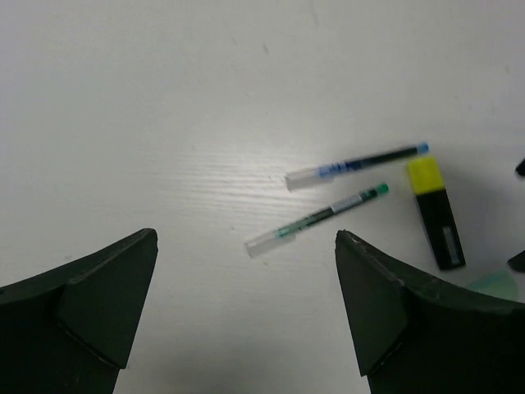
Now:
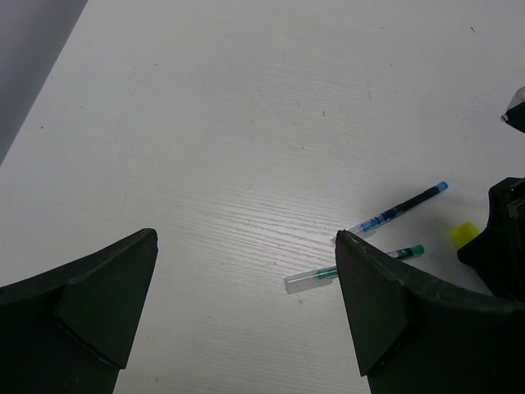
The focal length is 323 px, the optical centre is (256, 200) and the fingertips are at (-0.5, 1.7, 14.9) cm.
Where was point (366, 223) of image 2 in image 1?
[324, 169]
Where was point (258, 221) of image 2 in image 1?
[208, 185]
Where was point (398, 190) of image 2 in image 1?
[356, 132]
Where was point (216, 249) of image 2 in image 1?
[167, 223]
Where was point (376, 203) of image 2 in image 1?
[334, 147]
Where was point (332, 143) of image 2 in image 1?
[280, 84]
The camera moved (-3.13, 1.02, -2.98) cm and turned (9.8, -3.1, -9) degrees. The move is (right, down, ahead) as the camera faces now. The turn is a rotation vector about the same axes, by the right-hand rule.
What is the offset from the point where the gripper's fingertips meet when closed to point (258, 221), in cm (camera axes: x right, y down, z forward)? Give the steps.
In image 1: (208, 185)
Lens distortion: small
With the camera's turn undone = (208, 185) rotated by (-9.8, 3.1, 9) degrees = (224, 234)
Disparity in x = 224 - 258 = -34 px
Pixels from centre = 224 - 256 = -32 px
Depth = (focal length · move right - pixels from centre · move ahead) / disparity = (323 · (-3.13) - (-32) · (-2.98)) / (-34) = (-1010.99 - 95.36) / (-34) = -1106.35 / (-34) = 32.5 cm
Right of the camera = (x - centre x) · depth / focal length = (258 - 256) · 32.5 / 323 = 0.2 cm
Down from the camera = (y - centre y) · depth / focal length = (221 - 200) · 32.5 / 323 = 2.1 cm
Offset = (right, down, depth) - fingertips = (0.2, 2.1, 32.5) - (-0.5, 1.7, 14.9) = (0.7, 0.4, 17.6) cm
Between the fingers? no
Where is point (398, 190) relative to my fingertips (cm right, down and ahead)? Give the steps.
In image 1: (356, 132)
Lens distortion: small
With the camera's turn undone = (356, 132) rotated by (-9.8, 3.1, 9) degrees = (379, 205)
Disparity in x = 379 - 398 = -19 px
Pixels from centre = 379 - 256 = 123 px
Depth = (focal length · move right - pixels from centre · move ahead) / disparity = (323 · (-3.13) - 123 · (-2.98)) / (-19) = (-1010.99 - (-366.54)) / (-19) = -644.45 / (-19) = 33.9 cm
Right of the camera ≈ 15.0 cm
Down from the camera ≈ -1.1 cm
Offset = (right, down, depth) - fingertips = (15.0, -1.1, 33.9) - (-0.5, 1.7, 14.9) = (15.5, -2.8, 19.0) cm
Between the fingers? no
